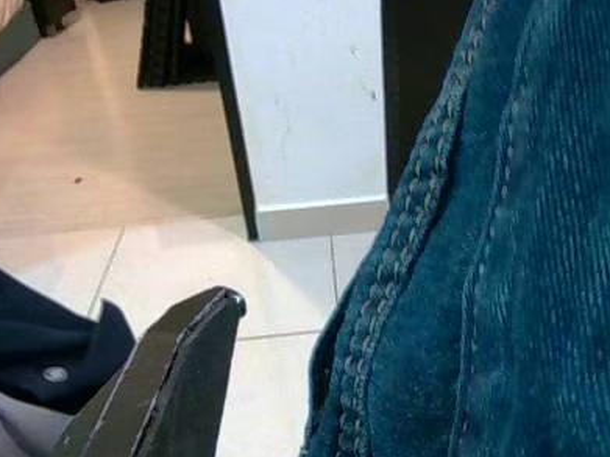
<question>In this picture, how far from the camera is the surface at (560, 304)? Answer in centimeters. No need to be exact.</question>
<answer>8 centimeters from the camera.</answer>
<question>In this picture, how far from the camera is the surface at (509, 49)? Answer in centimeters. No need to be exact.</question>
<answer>10 centimeters from the camera.</answer>
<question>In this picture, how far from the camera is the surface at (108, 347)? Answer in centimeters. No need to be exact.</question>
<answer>40 centimeters from the camera.</answer>
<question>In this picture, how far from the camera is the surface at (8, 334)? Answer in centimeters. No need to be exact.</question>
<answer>38 centimeters from the camera.</answer>
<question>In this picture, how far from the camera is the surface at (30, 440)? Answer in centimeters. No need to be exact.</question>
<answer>35 centimeters from the camera.</answer>
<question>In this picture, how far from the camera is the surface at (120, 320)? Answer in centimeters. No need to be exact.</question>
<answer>42 centimeters from the camera.</answer>
